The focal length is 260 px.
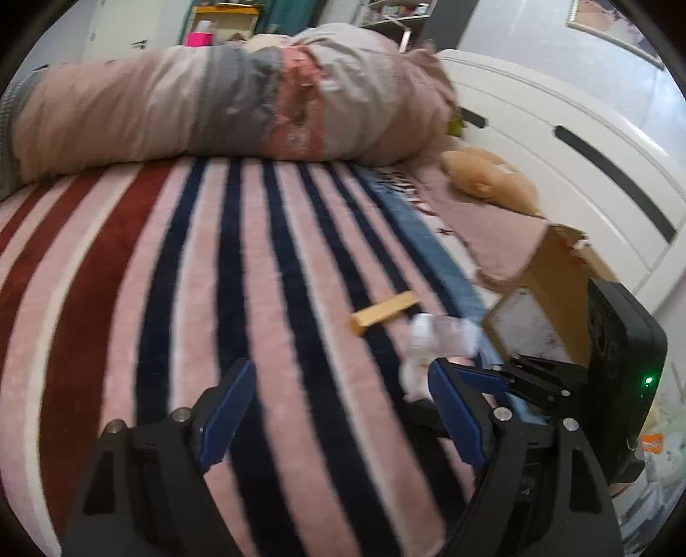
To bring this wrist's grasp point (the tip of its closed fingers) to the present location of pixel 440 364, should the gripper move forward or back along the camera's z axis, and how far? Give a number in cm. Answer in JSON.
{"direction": "back", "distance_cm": 2.4}

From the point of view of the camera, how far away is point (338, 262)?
320mm

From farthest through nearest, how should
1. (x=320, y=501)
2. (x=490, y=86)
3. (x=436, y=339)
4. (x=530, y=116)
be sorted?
(x=490, y=86), (x=530, y=116), (x=436, y=339), (x=320, y=501)

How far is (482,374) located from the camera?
0.169 m

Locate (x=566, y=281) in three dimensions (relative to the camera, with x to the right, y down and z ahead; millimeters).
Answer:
(227, -9, 194)

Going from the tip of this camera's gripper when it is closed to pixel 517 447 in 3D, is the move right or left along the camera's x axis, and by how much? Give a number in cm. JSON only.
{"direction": "right", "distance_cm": 5.2}

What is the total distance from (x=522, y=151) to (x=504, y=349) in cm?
79.2

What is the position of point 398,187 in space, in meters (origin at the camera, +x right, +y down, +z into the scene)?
(0.135, -0.243, 0.581)

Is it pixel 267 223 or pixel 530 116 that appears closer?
pixel 267 223

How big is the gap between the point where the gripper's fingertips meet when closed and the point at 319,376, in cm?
8.9

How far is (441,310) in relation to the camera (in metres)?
0.319

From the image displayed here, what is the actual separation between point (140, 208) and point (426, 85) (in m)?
0.636

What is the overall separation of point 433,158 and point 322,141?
12.39 inches

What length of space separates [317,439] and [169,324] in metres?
0.155

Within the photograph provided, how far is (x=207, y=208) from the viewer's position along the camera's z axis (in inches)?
12.62

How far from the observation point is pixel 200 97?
0.305 metres

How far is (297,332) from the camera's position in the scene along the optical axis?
0.233m

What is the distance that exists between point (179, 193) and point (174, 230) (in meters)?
0.100

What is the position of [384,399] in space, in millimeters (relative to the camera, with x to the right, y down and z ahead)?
(37, 95, 212)

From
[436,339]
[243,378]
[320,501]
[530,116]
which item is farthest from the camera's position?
[530,116]

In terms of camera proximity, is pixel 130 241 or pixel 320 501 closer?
pixel 320 501

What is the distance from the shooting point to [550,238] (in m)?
0.203

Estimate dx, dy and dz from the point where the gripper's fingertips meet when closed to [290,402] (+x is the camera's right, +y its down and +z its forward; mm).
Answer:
(-39, 51, 55)

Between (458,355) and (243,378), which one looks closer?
(243,378)

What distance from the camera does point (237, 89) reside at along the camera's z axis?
334 mm

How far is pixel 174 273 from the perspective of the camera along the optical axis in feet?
0.750

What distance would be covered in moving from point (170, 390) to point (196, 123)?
1.397 ft
